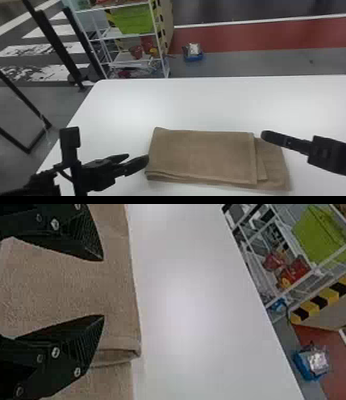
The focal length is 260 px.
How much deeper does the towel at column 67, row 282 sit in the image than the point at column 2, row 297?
5.0cm
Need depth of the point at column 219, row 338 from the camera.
44.7cm
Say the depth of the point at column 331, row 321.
238.2cm
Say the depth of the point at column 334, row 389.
207.7cm
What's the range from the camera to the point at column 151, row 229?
52.4cm
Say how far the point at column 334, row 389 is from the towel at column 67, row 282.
239.3cm
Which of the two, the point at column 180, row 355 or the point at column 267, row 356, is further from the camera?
The point at column 267, row 356
